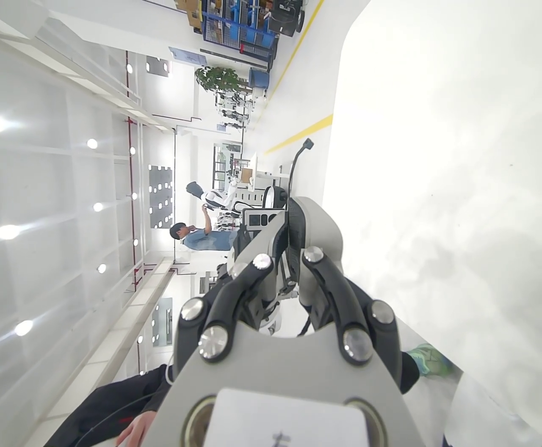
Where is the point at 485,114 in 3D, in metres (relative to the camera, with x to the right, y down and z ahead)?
(0.218, -0.104, 0.207)

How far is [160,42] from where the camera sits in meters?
3.952

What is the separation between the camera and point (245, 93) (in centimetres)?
541.9

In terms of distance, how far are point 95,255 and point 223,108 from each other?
5266 mm

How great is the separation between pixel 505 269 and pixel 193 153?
735.3 cm

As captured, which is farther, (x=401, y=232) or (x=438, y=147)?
(x=401, y=232)

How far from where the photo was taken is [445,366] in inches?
30.75

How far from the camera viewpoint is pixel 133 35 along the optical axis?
3.814 meters

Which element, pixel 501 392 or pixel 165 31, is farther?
pixel 165 31

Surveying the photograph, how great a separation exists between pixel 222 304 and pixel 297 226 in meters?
0.057

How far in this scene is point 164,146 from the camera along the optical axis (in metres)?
6.228

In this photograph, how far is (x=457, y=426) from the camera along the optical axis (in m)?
0.483

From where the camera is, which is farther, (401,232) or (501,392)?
(401,232)

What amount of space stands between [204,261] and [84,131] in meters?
4.472

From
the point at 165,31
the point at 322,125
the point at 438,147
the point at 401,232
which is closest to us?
the point at 438,147

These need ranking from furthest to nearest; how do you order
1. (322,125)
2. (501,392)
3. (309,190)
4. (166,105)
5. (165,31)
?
(166,105)
(165,31)
(309,190)
(322,125)
(501,392)

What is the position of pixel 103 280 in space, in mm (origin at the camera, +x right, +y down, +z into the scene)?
(-4513, 1767, 4646)

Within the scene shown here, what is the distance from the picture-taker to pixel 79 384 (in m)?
3.771

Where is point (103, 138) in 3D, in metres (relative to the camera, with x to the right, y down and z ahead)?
(-4.620, -1.768, 4.745)

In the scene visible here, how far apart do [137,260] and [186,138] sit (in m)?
4.187

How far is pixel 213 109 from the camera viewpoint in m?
6.232

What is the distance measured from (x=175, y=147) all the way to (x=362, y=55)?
7221 millimetres

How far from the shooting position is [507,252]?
0.609ft
